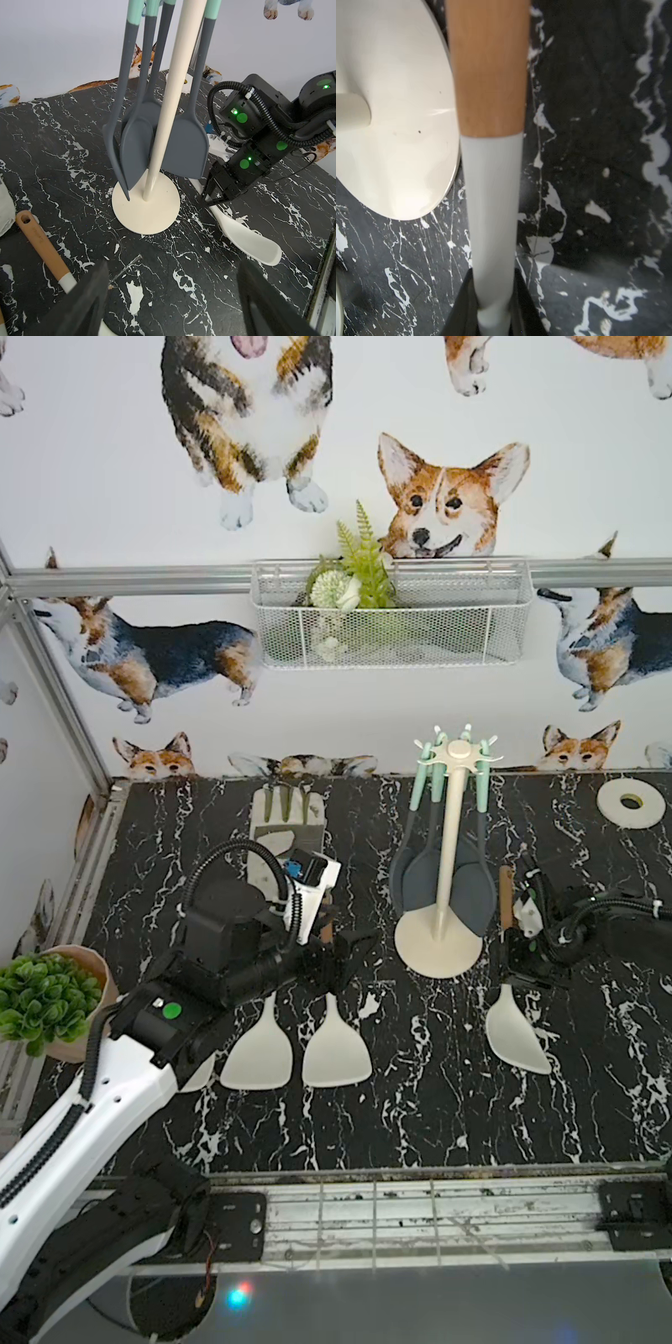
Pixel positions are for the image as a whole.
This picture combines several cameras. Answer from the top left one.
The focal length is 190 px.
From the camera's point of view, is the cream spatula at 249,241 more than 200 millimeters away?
yes
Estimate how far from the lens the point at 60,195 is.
around 35.4 centimeters
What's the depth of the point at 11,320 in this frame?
around 25.0 centimeters
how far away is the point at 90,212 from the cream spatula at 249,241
around 29.8 centimeters
